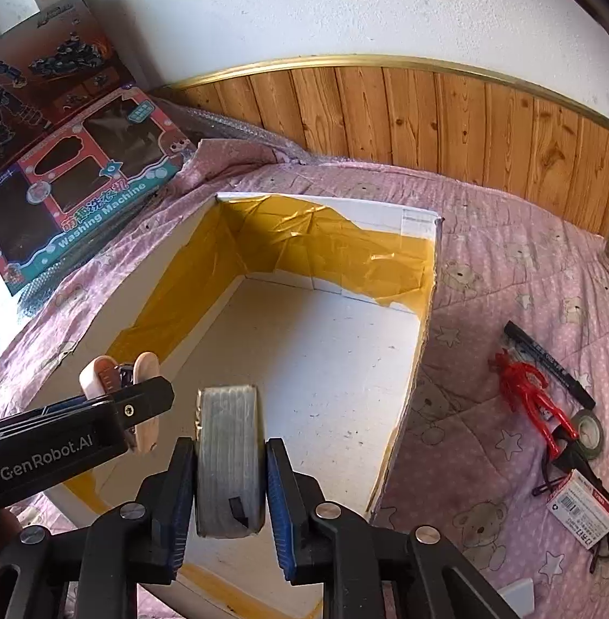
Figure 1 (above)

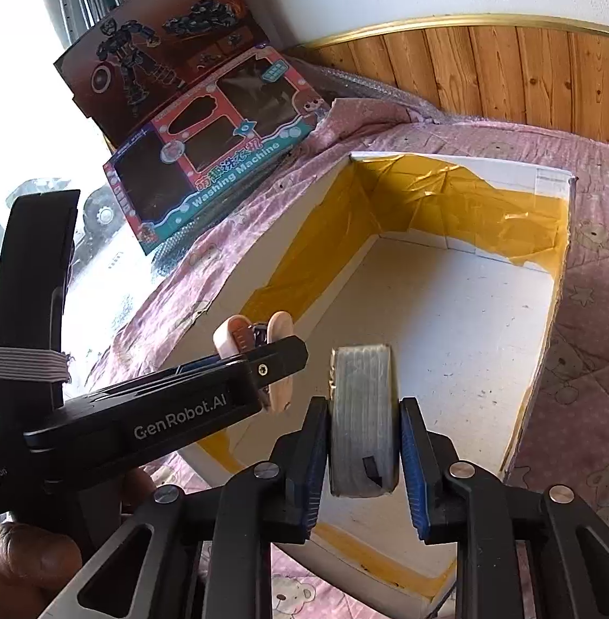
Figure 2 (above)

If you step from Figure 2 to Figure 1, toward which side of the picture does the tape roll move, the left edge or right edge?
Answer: left edge
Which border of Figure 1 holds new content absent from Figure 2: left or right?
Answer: right
